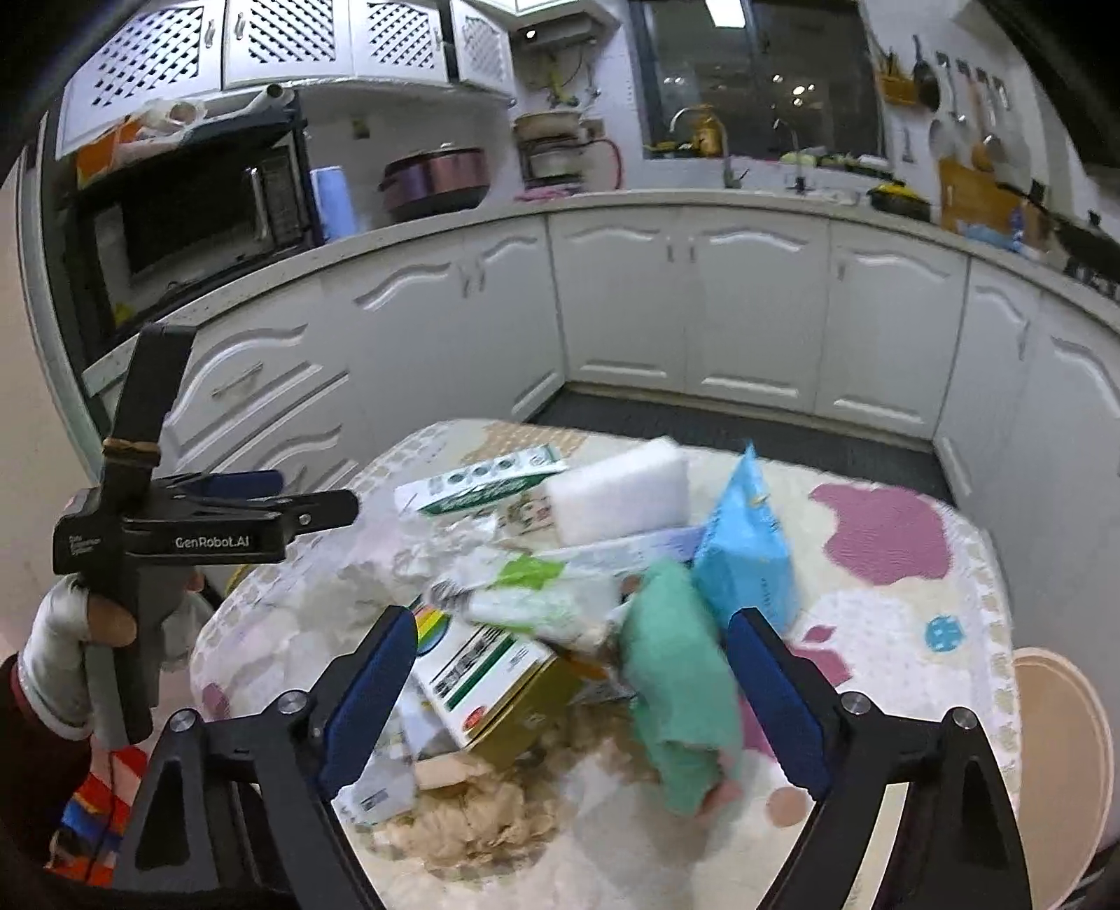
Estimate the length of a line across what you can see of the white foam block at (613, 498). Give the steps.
Actual size ≈ 8.6 cm
Endpoints: (553, 517), (686, 477)
Size in the image = √((686 − 553)² + (517 − 477)²) = 139 px
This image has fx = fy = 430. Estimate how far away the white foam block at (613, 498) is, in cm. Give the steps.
Distance from the camera = focal length × actual size ÷ size in the image = 430 × 8.6 ÷ 139 = 26.6 cm
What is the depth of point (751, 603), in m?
0.18
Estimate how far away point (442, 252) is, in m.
0.90
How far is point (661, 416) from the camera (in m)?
1.43
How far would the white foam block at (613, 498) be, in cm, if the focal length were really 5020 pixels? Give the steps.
Distance from the camera = focal length × actual size ÷ size in the image = 5020 × 8.6 ÷ 139 = 310.6 cm
